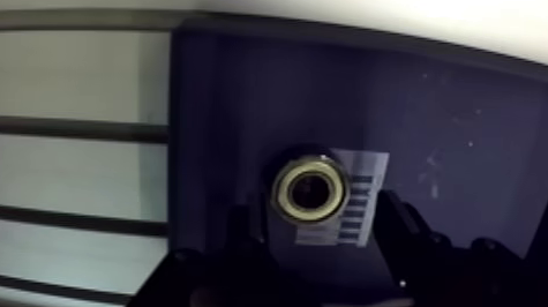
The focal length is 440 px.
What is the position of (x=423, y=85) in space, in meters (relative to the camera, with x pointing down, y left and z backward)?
(-0.029, -0.065, -0.181)

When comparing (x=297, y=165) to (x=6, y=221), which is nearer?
(x=297, y=165)

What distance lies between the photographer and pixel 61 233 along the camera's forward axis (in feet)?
0.680

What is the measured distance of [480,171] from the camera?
201 millimetres

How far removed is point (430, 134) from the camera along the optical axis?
191 mm

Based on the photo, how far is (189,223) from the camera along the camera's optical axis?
17.5 cm

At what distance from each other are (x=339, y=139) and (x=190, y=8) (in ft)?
0.270

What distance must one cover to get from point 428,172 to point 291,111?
0.237 ft

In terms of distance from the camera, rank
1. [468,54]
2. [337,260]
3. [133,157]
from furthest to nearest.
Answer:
[337,260]
[133,157]
[468,54]

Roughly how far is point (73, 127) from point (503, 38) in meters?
0.204

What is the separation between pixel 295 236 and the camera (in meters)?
0.207

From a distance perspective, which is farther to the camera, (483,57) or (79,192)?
(79,192)

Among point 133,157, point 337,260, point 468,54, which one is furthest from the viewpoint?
point 337,260

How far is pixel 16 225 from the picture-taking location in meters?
0.204

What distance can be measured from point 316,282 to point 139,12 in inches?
6.06

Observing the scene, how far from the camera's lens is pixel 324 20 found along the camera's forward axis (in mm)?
174

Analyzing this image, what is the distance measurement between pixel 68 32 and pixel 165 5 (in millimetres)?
44

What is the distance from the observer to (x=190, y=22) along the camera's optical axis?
152mm

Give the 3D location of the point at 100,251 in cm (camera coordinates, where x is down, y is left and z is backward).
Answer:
(5.0, 8.9, -21.2)

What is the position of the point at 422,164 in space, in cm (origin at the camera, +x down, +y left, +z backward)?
(0.5, -6.9, -19.6)

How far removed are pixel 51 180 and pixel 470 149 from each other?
201mm

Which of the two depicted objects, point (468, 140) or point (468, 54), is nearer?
point (468, 54)

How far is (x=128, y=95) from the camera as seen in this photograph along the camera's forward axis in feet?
0.593
